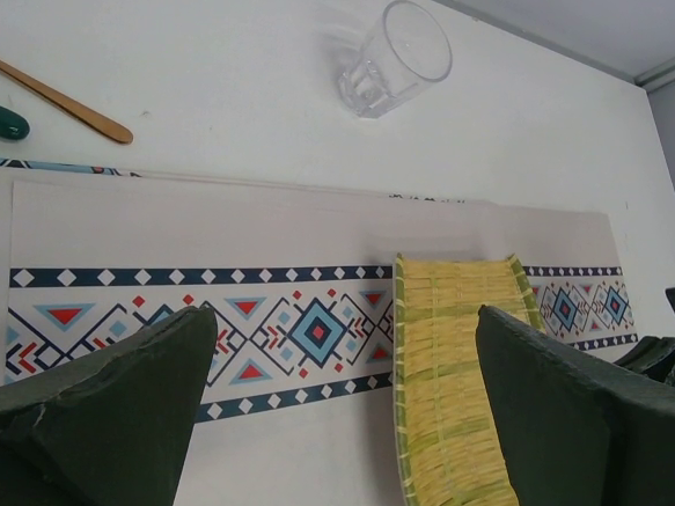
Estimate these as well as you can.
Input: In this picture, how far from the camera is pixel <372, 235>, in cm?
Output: 34.6 centimeters.
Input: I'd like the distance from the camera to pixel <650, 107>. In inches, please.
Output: 27.8 inches.
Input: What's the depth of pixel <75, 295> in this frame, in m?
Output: 0.234 meters.
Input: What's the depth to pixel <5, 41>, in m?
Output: 0.247 meters.
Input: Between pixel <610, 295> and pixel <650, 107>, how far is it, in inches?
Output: 15.2 inches.
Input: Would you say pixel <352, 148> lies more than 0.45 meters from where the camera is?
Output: No.
